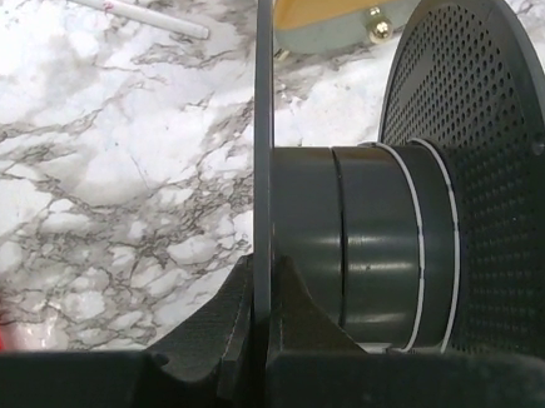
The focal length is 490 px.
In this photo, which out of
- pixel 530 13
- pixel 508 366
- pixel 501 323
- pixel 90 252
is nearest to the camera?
pixel 508 366

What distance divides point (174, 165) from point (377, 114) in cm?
20.2

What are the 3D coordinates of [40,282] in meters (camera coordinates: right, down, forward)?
(-0.179, 0.060, 0.384)

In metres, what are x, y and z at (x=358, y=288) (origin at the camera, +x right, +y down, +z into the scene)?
(0.030, 0.029, 0.169)

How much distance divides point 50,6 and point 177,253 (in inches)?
9.32

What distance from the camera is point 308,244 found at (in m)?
0.157

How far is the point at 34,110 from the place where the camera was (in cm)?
40.5

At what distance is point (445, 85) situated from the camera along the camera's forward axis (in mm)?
182

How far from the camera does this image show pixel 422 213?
0.525 ft

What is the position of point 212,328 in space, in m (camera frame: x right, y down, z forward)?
(-0.011, 0.023, 0.089)

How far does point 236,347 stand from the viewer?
8.0 cm

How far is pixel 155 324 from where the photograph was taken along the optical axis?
39.8 cm

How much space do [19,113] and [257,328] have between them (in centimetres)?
38.4

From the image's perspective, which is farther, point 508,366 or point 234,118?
point 234,118

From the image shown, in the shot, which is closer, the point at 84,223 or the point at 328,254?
the point at 328,254

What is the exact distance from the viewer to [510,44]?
5.55 inches

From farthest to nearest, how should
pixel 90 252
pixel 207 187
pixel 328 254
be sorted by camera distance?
pixel 207 187 → pixel 90 252 → pixel 328 254

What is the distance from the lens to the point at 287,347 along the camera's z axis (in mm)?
79

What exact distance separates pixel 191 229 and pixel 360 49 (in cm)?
24.5

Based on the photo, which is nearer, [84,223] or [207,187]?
[84,223]

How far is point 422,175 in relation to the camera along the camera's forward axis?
0.549 ft

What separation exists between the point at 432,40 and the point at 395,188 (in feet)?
0.235

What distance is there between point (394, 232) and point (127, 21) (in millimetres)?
367
